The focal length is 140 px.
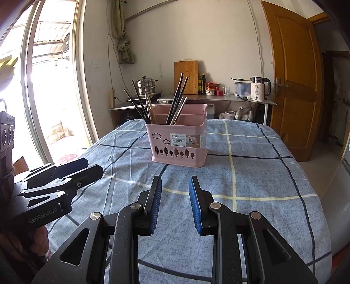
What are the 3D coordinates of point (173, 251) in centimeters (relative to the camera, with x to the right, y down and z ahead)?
(-0.1, 15.4, 15.3)

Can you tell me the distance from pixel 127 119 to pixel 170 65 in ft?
2.933

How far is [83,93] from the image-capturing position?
44.86 inches

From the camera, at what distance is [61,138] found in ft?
9.620

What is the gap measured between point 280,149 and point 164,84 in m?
1.633

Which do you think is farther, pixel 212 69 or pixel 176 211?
pixel 212 69

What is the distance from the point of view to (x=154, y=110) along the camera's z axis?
0.370m

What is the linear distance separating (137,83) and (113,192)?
4.708 ft

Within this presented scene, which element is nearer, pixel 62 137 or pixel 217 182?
pixel 217 182

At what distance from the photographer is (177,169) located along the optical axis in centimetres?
32.9

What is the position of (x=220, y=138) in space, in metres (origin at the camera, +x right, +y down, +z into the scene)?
(0.163, -0.028, 0.453)

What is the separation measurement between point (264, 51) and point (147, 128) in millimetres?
1787

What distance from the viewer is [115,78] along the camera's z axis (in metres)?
1.456

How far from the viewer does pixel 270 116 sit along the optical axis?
115.1 centimetres

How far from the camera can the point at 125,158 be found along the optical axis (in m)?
0.392

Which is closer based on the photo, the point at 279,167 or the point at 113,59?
the point at 279,167

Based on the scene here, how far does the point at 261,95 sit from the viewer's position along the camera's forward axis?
3.255ft

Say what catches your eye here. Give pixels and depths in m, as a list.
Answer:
- kettle (259, 89): 0.972 m
